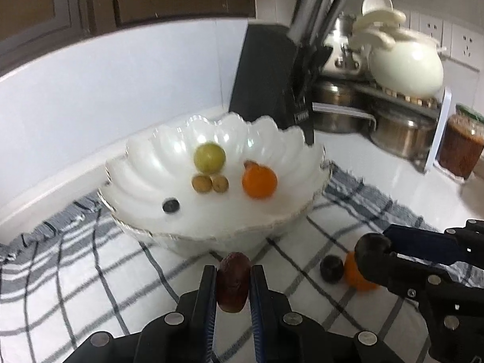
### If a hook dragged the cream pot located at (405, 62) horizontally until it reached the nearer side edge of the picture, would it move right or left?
Right.

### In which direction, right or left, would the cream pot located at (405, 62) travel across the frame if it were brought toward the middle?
Left.

